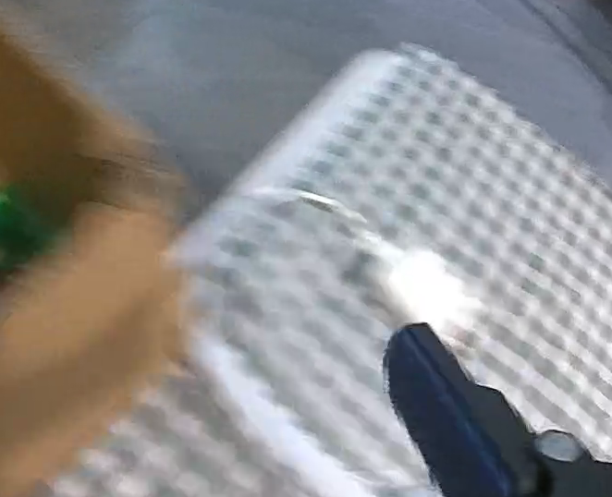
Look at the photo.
Input: If I'm looking through this camera, how far away is the point at column 547, row 216?
Output: 375 millimetres
Input: If I'm looking through this camera, how far away is the point at column 547, row 252?
Output: 361 millimetres
Input: If I'm looking through this camera, how far away is the point at column 271, row 6?
Output: 1187 millimetres
Input: If I'm looking through this camera, how far away is the point at column 444, row 417?
Output: 89 millimetres
Input: If I'm looking through this camera, how far away is the point at column 397, row 207?
Output: 344 millimetres
Input: If I'm looking through this camera, how far away is the point at column 491, row 475?
Output: 75 millimetres
